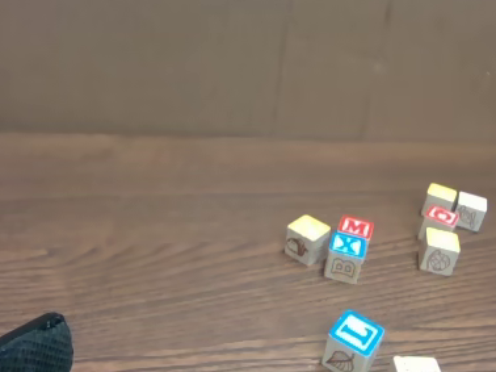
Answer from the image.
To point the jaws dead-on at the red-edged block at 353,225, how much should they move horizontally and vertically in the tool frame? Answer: 2.5 in right, 5.4 in down.
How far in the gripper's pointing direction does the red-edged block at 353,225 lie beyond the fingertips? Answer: 10.7 in.
